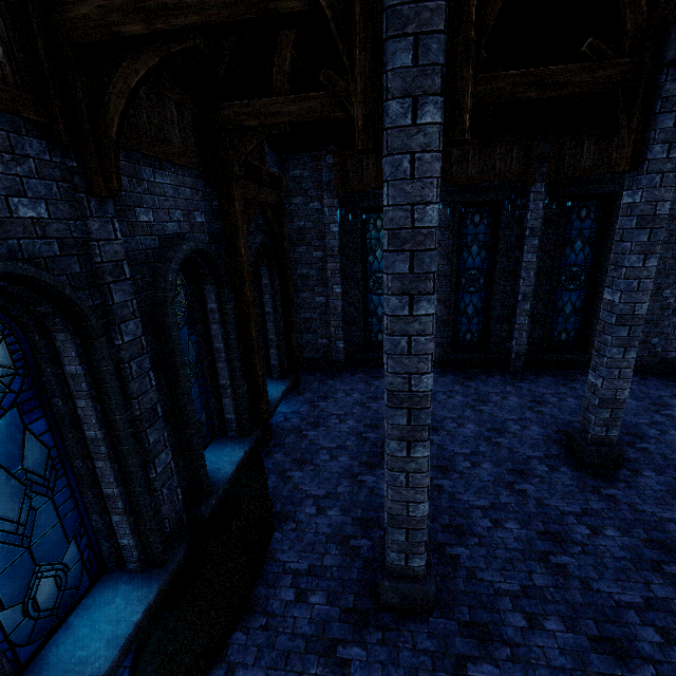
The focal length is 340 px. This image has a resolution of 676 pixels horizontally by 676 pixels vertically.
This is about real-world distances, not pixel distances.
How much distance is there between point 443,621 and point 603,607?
6.89 feet

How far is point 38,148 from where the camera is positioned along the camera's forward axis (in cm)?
319

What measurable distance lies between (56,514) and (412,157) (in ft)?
17.1

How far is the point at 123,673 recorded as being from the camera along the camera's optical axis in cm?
396

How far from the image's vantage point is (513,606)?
14.6ft

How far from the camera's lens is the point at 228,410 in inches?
278

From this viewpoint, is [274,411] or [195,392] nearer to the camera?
[195,392]

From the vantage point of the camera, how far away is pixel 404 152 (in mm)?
2889

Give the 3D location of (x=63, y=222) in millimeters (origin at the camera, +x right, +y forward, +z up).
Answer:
(-2788, 3438, 1176)

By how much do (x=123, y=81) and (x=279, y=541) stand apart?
251 inches

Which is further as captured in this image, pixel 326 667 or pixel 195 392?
pixel 195 392

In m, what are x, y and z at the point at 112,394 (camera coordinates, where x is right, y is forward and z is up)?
(-2.49, 3.74, -0.62)

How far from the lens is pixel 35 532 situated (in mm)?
3539

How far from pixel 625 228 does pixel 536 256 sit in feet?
15.2

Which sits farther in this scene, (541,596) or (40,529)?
(541,596)

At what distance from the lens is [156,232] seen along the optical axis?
482cm

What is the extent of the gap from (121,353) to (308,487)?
4.29 metres

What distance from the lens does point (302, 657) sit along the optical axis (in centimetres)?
402

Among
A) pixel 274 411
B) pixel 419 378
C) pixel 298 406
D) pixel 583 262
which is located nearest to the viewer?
pixel 419 378

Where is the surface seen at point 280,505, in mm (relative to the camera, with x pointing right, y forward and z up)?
(-1069, 6277, -3109)

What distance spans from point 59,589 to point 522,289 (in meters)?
11.9

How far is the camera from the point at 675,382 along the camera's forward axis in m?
10.1

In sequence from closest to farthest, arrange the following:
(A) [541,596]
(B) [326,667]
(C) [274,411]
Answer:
(B) [326,667] → (A) [541,596] → (C) [274,411]
